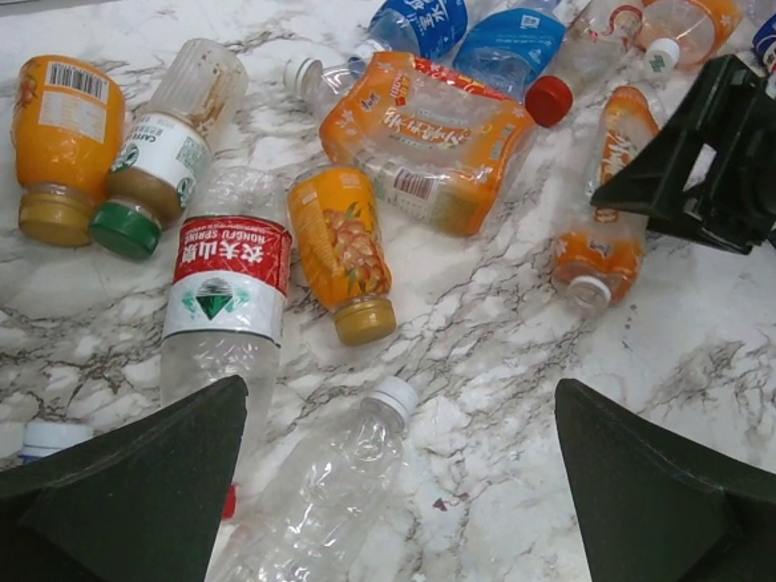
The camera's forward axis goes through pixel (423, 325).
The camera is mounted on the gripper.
Q: With x right, y down, z forward as the camera axes, give the position of the blue label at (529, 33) relative to the gripper's fingertips in cm.
A: (10.2, -27.8, 31.0)
Q: Could you estimate how far the orange bottle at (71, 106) is from the gripper's fingertips in each direction? Please give signed x, y, z in cm, where the axes are x right, y down, z forward.
A: (-22.1, -16.0, 18.5)
